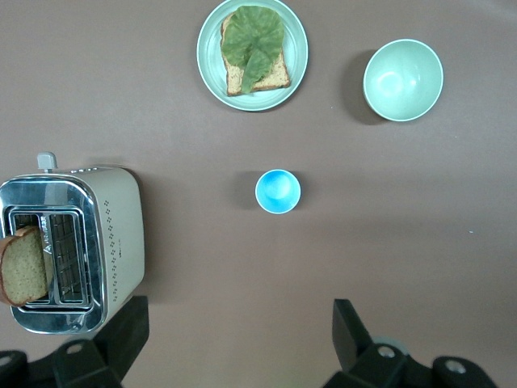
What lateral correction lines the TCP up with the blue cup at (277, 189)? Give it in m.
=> Roughly 0.041 m to the right for the blue cup at (277, 189).
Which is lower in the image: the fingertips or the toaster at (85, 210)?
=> In the image, the fingertips appear lower than the toaster at (85, 210).
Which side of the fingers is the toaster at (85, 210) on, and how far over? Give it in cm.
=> Should be 24.5 cm to the left.
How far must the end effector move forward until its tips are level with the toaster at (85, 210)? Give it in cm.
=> About 28.8 cm.
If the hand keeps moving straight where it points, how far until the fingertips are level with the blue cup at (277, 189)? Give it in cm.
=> Around 44.4 cm forward.
